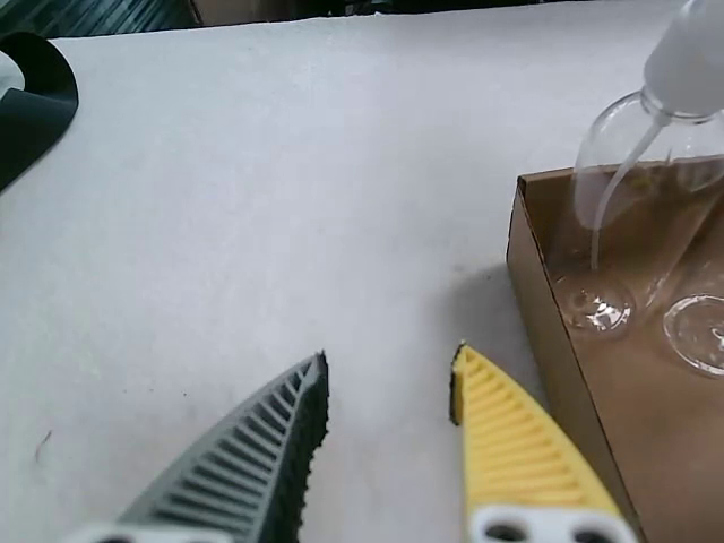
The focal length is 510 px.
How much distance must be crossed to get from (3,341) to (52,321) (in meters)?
0.025

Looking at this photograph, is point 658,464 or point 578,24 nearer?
point 658,464

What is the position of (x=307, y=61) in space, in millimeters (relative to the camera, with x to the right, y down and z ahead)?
(-43, -165, 399)

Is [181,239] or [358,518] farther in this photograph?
[181,239]

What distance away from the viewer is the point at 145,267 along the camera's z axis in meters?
0.281

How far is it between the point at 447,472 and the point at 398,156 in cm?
19.3

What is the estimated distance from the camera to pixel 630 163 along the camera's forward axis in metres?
0.155

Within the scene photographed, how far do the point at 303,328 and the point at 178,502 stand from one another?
0.527 feet

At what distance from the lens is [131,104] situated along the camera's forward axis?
1.264 ft

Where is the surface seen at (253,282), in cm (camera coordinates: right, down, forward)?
(-5.7, 0.5, 26.7)

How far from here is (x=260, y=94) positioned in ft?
1.237

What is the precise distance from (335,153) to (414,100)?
74 millimetres

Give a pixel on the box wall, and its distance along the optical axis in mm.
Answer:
(542, 317), 199 mm

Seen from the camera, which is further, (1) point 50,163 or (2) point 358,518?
(1) point 50,163

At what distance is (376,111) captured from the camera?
35.0cm

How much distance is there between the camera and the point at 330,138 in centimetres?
33.6

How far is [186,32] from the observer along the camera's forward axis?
447mm

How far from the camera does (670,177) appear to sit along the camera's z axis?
15.3 cm
